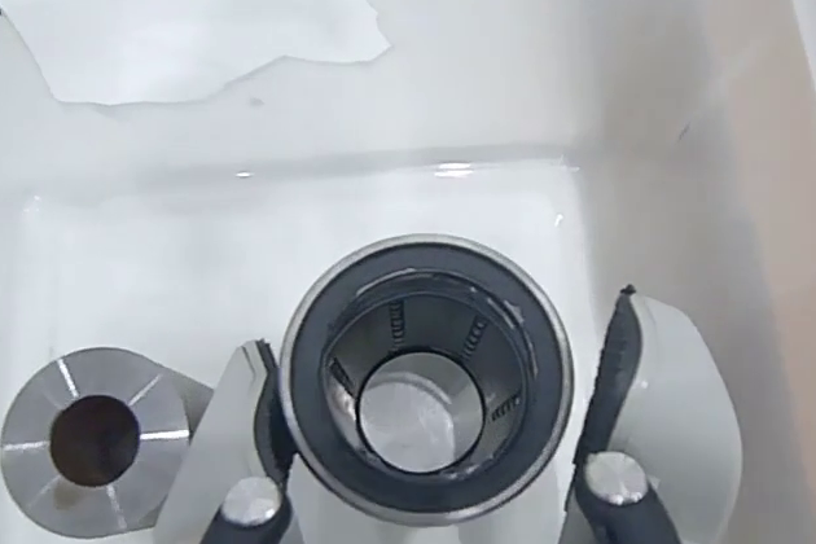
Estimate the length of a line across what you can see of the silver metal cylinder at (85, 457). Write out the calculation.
Real size ≈ 3.8 cm
Opposite edges: (51, 529), (135, 353)
Size in the image = √((135 - 51)² + (529 - 353)²) = 195 px
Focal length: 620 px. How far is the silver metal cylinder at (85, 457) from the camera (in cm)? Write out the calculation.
Distance from the camera = focal length × real size / size in the image = 620 × 3.8 / 195 = 12.1 cm
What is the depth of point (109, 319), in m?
0.180
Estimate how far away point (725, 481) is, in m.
0.096
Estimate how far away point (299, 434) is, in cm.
10.1
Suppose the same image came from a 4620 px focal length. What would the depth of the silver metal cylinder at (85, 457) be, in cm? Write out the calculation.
Distance from the camera = focal length × real size / size in the image = 4620 × 3.8 / 195 = 90.0 cm
